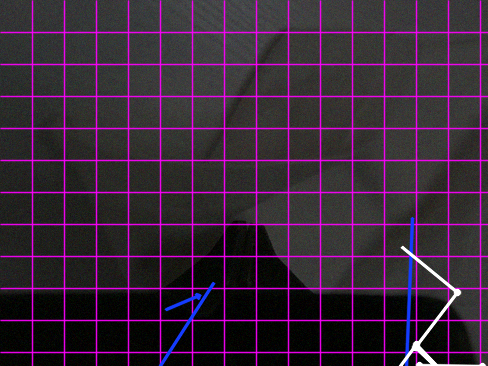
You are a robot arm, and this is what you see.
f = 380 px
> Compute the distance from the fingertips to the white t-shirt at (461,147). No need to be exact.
~11 cm
